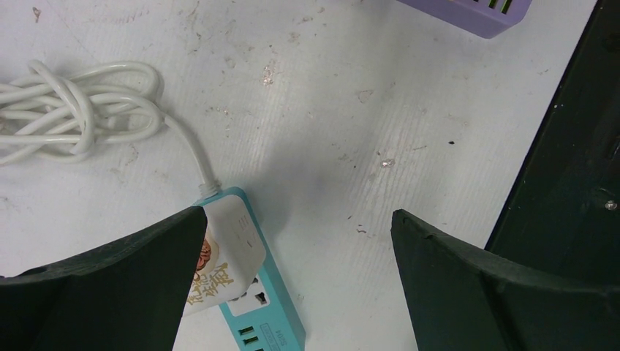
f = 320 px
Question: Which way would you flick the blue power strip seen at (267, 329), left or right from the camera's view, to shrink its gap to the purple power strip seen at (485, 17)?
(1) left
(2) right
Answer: (2)

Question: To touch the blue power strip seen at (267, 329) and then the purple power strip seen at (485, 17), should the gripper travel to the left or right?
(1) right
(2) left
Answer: (1)

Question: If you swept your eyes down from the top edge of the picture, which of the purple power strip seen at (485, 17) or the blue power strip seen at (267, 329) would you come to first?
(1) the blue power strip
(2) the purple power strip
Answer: (2)

